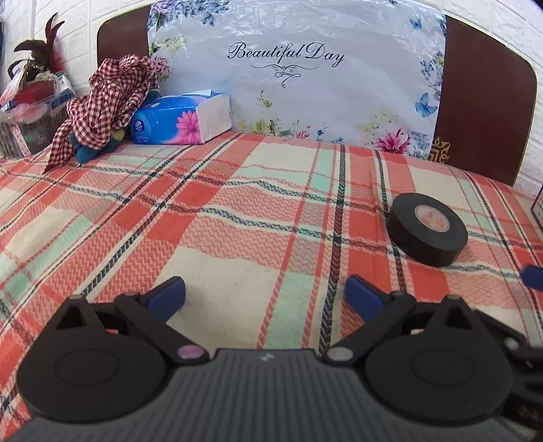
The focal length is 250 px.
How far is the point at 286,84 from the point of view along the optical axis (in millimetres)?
335

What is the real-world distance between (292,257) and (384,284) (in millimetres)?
64

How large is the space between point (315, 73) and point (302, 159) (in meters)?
0.145

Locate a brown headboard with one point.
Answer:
(482,102)

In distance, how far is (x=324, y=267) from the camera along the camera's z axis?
0.160 metres

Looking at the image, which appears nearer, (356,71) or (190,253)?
(190,253)

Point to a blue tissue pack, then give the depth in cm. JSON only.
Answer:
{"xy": [183, 119], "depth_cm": 30.5}

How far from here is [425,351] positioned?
2.06 inches

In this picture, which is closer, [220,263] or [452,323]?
[452,323]

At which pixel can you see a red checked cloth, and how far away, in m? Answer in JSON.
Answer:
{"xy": [105, 102], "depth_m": 0.271}

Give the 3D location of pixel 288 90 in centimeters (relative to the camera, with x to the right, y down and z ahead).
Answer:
(3.5, -19.1, 34.0)

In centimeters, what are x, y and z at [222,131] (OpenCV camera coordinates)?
(-6.6, -13.4, 36.8)

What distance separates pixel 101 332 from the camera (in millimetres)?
59

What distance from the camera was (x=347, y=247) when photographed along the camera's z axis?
0.175 m

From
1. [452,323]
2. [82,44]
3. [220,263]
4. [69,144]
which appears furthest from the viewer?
[82,44]

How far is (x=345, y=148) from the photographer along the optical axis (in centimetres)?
32.5

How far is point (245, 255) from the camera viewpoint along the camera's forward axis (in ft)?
0.549

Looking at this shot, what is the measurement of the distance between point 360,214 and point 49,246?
276 millimetres

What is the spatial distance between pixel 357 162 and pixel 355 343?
26.1 centimetres

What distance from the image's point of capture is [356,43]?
27.4 cm
